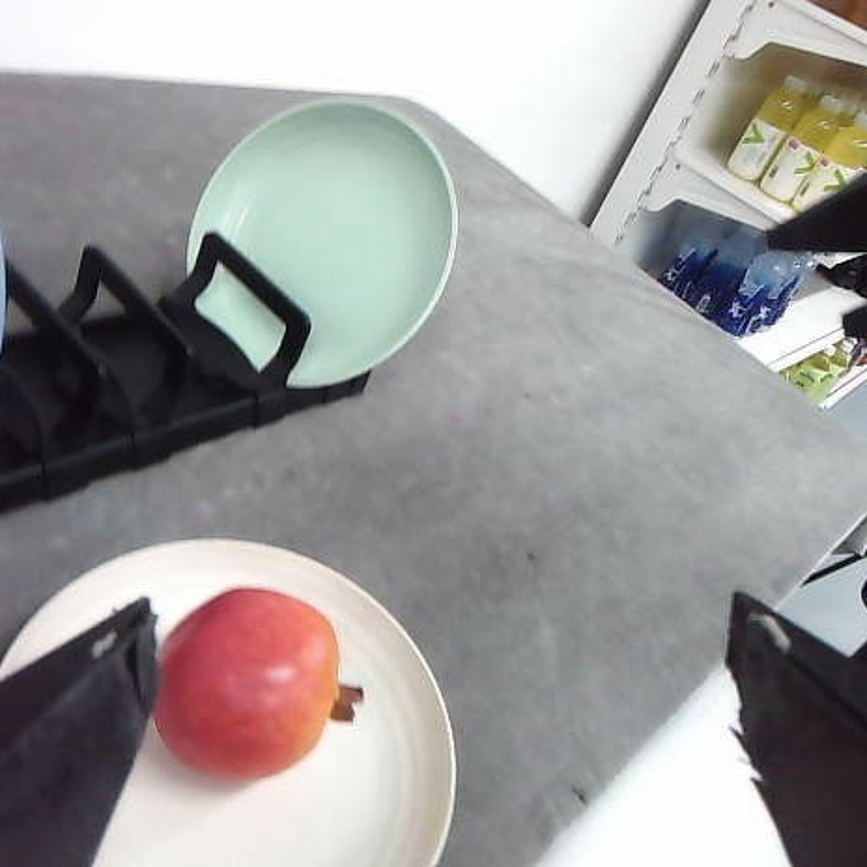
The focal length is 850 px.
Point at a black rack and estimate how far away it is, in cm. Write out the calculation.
Position in the image: (94, 398)
Edge pixels: (31, 285), (97, 478)
Size in pixels = sqrt((97 - 31)**2 + (478 - 285)**2) = 204 px
Actual size ~ 11.0 cm
Distance from the camera = focal length * actual size / size in pixels = 850 * 11.0 / 204 = 45.8 cm
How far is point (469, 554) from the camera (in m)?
0.55
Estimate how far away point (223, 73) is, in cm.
99.8
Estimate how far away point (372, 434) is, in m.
0.61
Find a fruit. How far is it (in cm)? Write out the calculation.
Position in the image: (253, 690)
Edge pixels: (191, 613), (304, 754)
Size in pixels = sqrt((304 - 191)**2 + (754 - 613)**2) = 181 px
Actual size ~ 7.4 cm
Distance from the camera = focal length * actual size / size in pixels = 850 * 7.4 / 181 = 34.8 cm
